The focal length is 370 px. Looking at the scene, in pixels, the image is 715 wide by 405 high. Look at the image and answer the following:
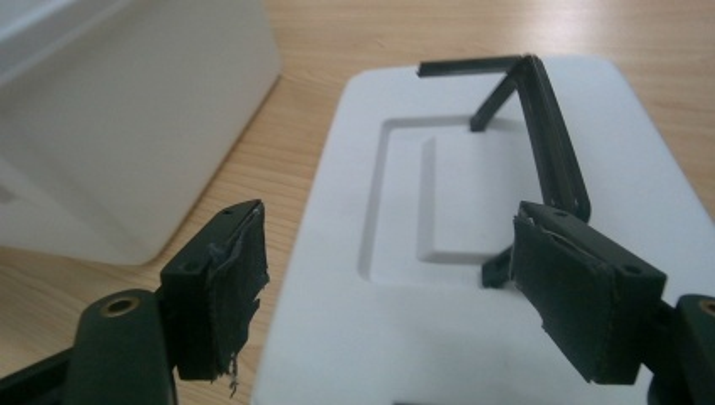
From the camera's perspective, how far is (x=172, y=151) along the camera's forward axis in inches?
8.34

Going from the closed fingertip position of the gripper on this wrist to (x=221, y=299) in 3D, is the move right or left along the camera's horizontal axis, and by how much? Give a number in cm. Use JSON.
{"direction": "left", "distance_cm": 3.5}

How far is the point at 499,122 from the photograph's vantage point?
20.4cm

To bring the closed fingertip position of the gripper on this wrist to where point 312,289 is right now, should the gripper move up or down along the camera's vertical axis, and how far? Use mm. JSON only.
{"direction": "down", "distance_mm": 28}

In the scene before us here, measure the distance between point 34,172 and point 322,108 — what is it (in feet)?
0.616

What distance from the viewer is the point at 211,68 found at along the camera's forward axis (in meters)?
0.237

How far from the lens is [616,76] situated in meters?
0.212

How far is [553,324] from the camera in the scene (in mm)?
81

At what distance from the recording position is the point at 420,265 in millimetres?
157

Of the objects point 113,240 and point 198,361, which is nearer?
point 198,361

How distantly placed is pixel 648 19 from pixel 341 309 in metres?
0.349

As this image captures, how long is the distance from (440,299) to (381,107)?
0.133 m

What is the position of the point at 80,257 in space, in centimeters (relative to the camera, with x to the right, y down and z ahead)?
(-16.4, 3.2, 21.6)

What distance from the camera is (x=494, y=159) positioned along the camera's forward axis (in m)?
0.186

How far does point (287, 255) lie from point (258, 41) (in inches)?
7.23

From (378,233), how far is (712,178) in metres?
0.179

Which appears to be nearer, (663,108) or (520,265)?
(520,265)

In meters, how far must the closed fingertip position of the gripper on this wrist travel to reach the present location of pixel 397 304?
0.045

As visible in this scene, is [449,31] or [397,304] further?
[449,31]

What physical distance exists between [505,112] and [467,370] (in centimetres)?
14.6

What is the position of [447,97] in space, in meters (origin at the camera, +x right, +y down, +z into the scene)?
(0.057, -0.066, 0.226)

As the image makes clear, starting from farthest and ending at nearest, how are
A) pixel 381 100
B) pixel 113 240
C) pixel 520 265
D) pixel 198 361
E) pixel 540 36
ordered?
pixel 540 36 → pixel 381 100 → pixel 113 240 → pixel 520 265 → pixel 198 361

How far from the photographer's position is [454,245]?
15.8 centimetres

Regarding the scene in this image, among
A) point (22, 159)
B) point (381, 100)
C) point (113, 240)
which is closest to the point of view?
point (22, 159)

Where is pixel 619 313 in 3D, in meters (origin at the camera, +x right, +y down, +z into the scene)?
(0.048, 0.020, 0.066)

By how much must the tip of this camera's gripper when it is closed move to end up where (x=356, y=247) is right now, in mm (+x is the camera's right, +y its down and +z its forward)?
(-9, 11, 52)

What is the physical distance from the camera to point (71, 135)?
156 mm
